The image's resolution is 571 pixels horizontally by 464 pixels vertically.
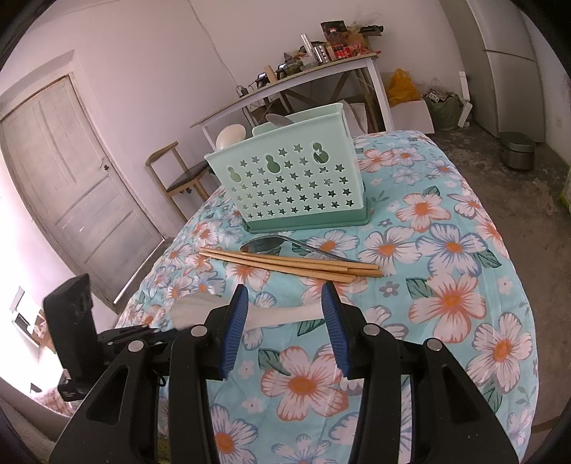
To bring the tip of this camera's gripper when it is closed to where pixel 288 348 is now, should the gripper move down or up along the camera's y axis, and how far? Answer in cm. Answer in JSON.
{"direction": "down", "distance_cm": 6.1}

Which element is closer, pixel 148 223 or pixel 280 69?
pixel 280 69

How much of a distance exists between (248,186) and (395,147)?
0.28 meters

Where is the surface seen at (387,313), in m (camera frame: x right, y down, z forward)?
(0.087, 0.065, 0.161)

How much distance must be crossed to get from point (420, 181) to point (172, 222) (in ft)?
6.03

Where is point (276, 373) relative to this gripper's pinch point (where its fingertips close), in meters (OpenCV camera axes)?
(-0.006, 0.078, 0.028)

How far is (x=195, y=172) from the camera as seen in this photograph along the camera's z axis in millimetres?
1497

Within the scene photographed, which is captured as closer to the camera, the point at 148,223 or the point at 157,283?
the point at 157,283

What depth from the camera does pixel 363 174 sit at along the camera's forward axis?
0.32m

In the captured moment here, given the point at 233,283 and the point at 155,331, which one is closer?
the point at 155,331

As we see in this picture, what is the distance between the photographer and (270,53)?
1.72 m

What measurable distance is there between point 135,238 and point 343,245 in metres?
1.92

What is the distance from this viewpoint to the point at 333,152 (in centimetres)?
21.2

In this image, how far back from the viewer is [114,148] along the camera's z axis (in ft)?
4.09

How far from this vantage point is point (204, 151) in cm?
191.8

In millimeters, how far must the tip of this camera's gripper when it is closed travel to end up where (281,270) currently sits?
116

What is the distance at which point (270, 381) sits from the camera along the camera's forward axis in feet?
0.50

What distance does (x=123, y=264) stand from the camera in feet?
4.93

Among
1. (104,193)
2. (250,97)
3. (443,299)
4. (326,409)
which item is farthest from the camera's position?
(104,193)

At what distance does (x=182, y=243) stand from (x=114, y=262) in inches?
63.68

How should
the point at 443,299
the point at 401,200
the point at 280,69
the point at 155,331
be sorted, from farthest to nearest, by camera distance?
the point at 280,69, the point at 401,200, the point at 155,331, the point at 443,299

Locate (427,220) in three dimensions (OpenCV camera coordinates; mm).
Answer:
(161, -17, 206)

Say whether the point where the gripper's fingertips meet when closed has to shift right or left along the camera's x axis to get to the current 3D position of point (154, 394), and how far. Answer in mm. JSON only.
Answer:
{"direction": "left", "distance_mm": 48}

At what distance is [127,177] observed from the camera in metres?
1.39

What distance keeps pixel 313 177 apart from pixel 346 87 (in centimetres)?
192.1

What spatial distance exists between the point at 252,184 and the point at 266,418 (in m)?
0.26

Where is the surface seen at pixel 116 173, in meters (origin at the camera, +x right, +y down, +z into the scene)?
(-1.390, -0.523, 1.402)
